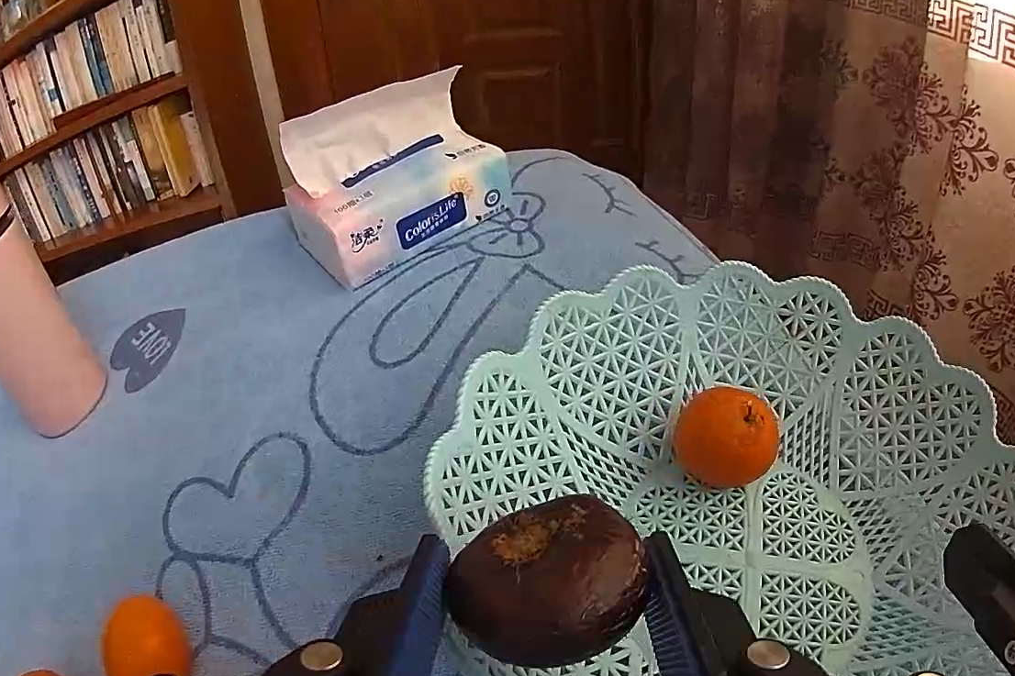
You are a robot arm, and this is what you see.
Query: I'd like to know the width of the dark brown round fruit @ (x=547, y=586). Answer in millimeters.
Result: About 39 millimetres.
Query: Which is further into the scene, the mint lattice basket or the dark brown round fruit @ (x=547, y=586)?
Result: The mint lattice basket.
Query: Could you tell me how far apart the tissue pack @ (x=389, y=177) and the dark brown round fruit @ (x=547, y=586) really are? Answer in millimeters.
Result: About 286 millimetres.
